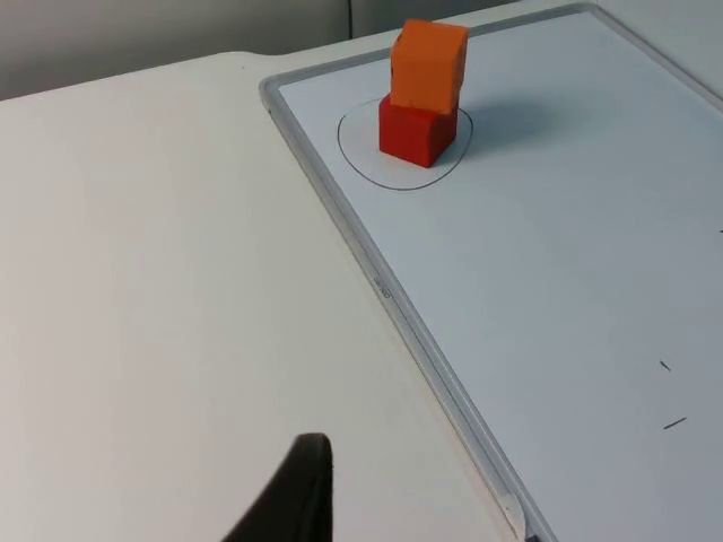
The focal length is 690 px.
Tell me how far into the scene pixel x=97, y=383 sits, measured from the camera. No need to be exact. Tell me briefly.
Close to 46 centimetres.

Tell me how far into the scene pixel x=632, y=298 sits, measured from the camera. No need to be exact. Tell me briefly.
Close to 50 centimetres.

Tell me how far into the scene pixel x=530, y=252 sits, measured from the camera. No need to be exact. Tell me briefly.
Close to 53 centimetres.

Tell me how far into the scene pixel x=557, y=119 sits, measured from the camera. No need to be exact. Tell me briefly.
Close to 64 centimetres.

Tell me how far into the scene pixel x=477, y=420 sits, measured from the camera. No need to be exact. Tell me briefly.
Close to 44 centimetres.

